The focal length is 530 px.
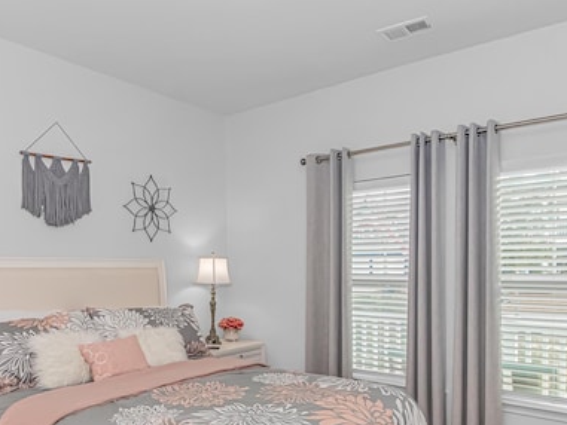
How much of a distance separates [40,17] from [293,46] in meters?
1.51

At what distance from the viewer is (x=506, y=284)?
11.0ft

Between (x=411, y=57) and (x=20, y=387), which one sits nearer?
(x=20, y=387)

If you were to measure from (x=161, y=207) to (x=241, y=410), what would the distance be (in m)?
2.36

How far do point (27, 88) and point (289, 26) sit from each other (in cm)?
168

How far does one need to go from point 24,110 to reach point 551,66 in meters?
3.18

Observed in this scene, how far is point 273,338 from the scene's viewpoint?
4.40m

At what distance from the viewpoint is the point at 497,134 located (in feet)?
11.2

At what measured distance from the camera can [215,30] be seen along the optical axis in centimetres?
319

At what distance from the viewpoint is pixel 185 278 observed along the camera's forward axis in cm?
430

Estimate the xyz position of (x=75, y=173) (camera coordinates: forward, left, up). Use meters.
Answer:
(3.50, 1.41, 0.27)

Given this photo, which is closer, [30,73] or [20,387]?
[20,387]

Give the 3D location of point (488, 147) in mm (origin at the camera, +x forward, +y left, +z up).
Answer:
(3344, -1220, 378)

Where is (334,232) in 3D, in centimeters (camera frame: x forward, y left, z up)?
(398, -37, -16)

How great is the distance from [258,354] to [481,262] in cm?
187

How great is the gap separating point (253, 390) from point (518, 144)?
7.15 feet

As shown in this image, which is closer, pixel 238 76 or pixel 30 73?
pixel 30 73

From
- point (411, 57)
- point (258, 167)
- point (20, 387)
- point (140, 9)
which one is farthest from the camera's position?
point (258, 167)

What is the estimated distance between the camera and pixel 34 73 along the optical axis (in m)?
3.33

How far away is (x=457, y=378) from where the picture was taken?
328 cm

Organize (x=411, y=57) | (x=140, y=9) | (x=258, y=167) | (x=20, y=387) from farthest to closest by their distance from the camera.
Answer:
(x=258, y=167), (x=411, y=57), (x=140, y=9), (x=20, y=387)

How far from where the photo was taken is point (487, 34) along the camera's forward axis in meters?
3.41

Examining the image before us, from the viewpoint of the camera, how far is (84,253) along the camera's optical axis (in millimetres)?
3521
